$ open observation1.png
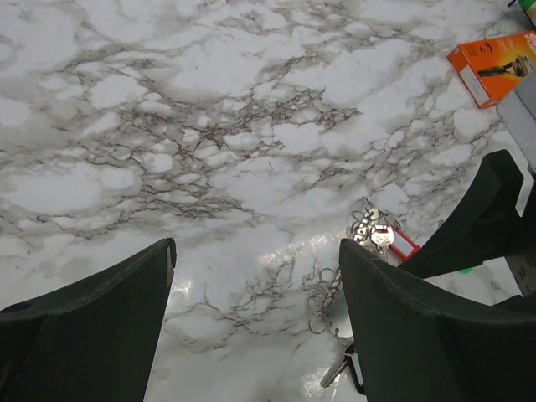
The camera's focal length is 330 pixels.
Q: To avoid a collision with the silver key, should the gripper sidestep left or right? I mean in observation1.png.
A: left
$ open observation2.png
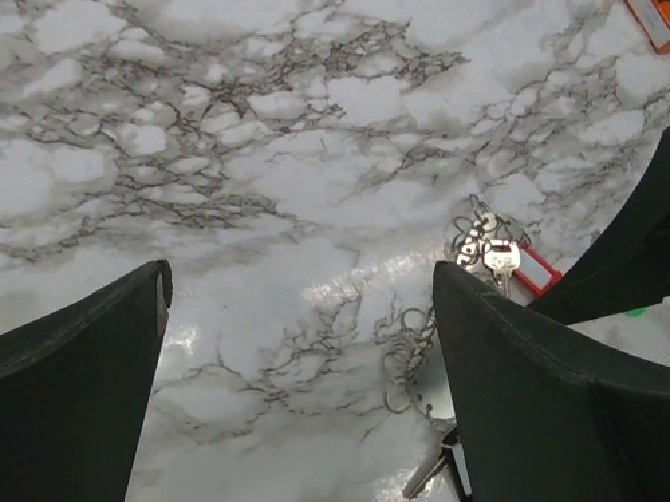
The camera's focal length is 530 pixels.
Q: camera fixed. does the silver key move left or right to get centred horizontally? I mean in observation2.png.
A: left
